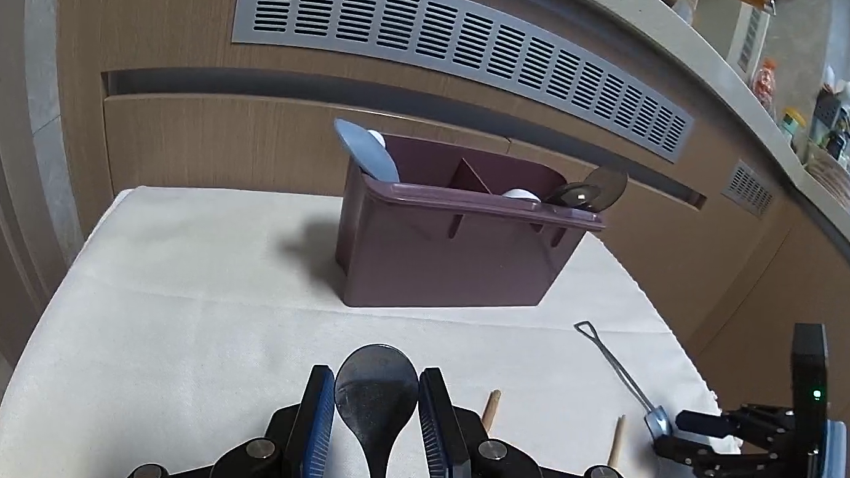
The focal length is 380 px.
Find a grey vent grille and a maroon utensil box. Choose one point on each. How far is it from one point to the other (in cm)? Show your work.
Grey vent grille: pixel (285, 3), depth ≈ 26.1 cm
Maroon utensil box: pixel (428, 239), depth ≈ 23.9 cm
Gap across the image ≈ 24.2 cm
Depth gap = 26.1 − 23.9 = 2.2 cm
Distance = √(gap across the image² + depth gap²) = √(24.2² + 2.2²) = 24.3 cm
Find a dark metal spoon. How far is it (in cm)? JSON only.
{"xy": [377, 378], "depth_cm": 12.3}
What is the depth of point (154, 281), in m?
0.243
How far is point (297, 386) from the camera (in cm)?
21.4
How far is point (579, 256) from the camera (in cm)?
41.0
